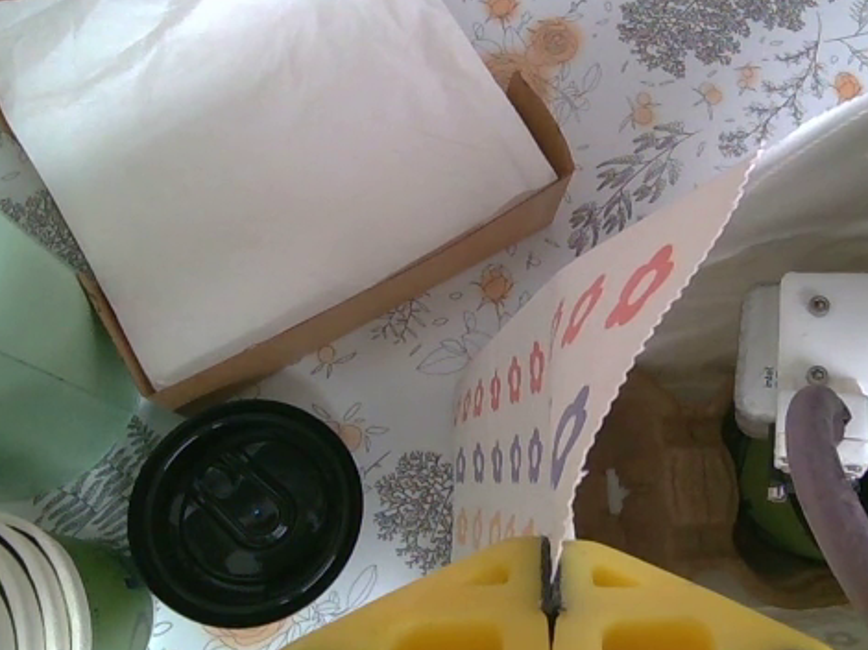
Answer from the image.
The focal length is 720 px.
Q: Which side, left or right, should the arm veer to avoid clipping the pale green cup at pixel [36, 385]?
1) right
2) left
A: 1)
Q: Would pushing the pale green cup at pixel [36, 385] toward the gripper mean moving it rightward in the camera's view?
1) no
2) yes
A: 2)
